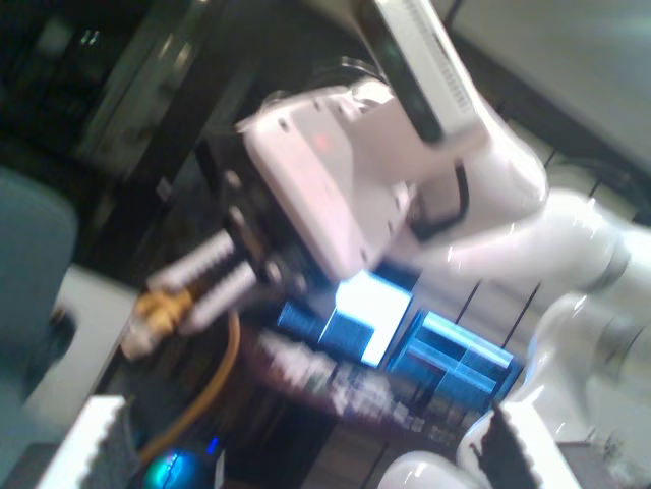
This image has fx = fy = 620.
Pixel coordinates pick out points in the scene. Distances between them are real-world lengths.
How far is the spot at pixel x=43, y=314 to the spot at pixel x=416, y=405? 123.8 cm.
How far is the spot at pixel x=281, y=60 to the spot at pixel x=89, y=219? 92.2 cm.
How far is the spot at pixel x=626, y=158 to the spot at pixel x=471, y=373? 89.9 cm.
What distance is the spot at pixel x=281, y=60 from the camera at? 228.5 cm.
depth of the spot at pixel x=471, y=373 219.8 cm.
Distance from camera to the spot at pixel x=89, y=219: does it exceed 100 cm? Yes.
